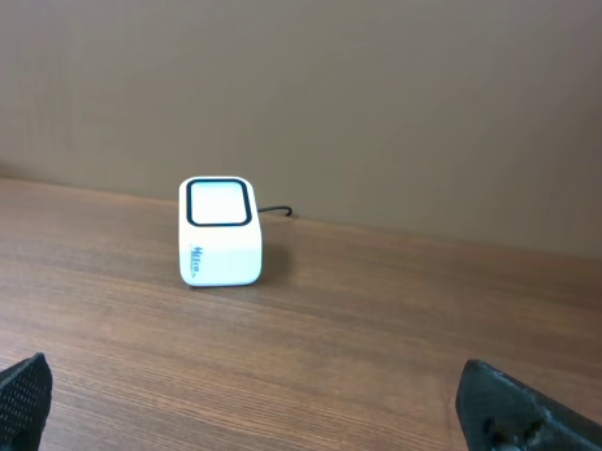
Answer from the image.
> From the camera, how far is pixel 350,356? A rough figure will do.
Approx. 38 centimeters
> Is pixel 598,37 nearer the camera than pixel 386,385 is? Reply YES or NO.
NO
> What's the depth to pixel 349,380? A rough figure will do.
Approx. 35 centimeters
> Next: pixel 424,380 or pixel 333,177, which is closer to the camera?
Pixel 424,380
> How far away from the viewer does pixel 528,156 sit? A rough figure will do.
Approx. 56 centimeters
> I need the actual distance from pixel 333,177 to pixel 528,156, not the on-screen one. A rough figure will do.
Approx. 24 centimeters
